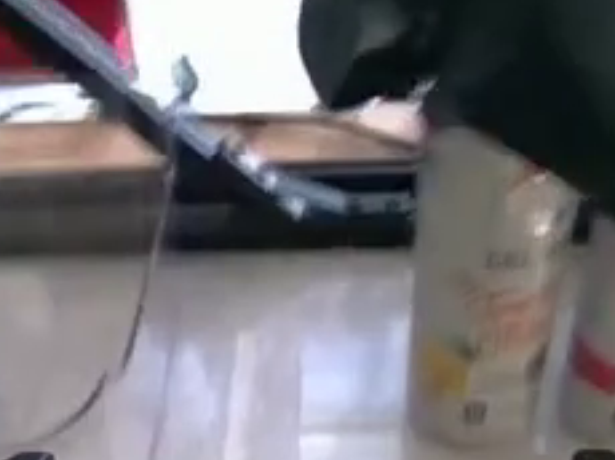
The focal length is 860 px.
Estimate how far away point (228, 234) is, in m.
0.489
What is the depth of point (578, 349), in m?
0.350
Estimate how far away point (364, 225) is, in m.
0.480
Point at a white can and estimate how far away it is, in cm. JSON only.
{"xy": [496, 207], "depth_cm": 29.2}
